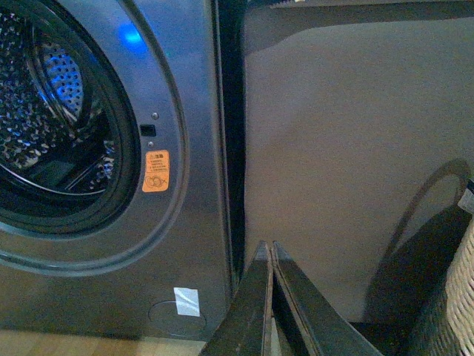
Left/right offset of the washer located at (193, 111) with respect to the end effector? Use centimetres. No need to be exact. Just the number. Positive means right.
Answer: -6
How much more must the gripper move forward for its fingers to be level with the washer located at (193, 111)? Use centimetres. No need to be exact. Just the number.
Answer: 24
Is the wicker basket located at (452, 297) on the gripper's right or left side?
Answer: right
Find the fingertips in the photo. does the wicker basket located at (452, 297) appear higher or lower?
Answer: lower
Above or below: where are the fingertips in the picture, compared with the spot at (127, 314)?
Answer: above
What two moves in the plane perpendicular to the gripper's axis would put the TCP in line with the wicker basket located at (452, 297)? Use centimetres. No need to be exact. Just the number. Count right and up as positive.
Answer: [23, -20]
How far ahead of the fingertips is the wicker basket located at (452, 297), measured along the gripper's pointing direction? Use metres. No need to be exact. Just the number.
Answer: 0.14
